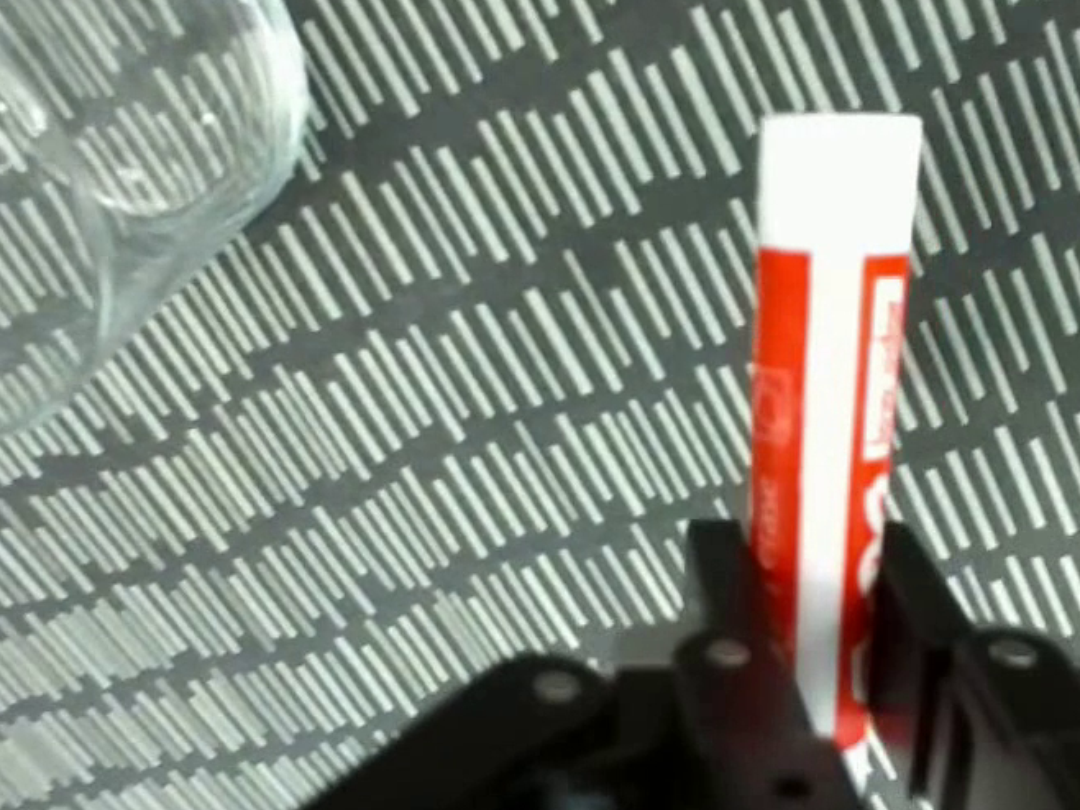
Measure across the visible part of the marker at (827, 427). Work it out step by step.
Real span ≈ 1.7 cm
Edges: (752, 421), (894, 434)
Span in pixels = sqrt((894 - 752)^2 + (434 - 421)^2) = 143 px
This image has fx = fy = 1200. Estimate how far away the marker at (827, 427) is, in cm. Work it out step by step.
Depth = focal length * real span / span in pixels = 1200 * 1.7 / 143 = 14.3 cm
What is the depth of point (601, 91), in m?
0.237
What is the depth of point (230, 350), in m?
0.288
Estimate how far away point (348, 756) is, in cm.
35.8
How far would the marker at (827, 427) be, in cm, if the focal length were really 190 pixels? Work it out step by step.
Depth = focal length * real span / span in pixels = 190 * 1.7 / 143 = 2.3 cm
